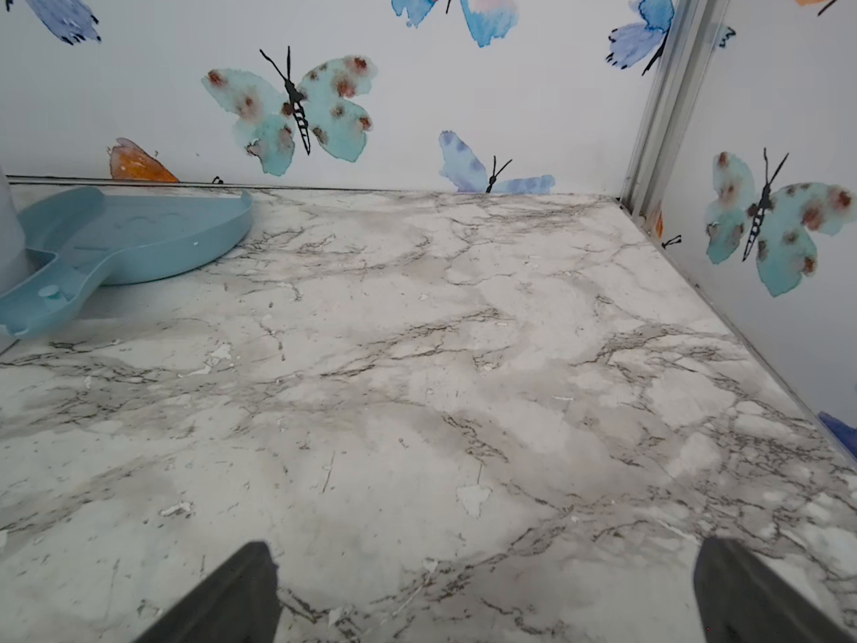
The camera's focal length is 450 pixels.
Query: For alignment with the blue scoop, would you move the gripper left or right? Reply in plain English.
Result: That's left.
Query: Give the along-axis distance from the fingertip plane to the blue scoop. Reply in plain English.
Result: About 24.9 centimeters.
